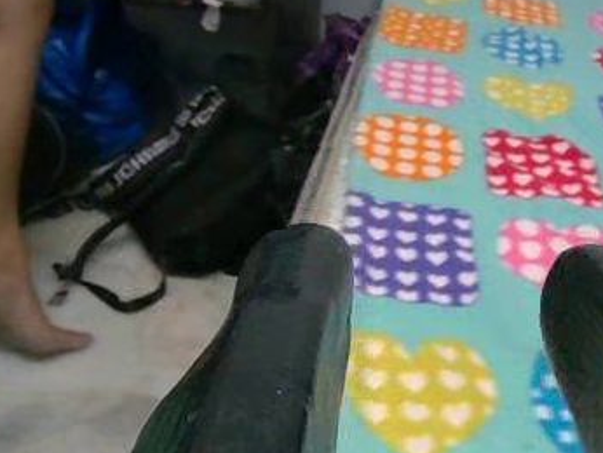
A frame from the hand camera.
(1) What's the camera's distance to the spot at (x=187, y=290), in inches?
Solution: ~47.8 in
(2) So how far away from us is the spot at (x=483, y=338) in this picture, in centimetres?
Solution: ~57.4 cm
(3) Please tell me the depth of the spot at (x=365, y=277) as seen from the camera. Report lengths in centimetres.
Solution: ~62.7 cm
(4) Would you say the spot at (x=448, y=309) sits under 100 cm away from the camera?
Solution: Yep
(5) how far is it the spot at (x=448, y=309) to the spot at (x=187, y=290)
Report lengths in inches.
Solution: ~27.1 in
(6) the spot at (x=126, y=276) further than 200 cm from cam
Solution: Nope
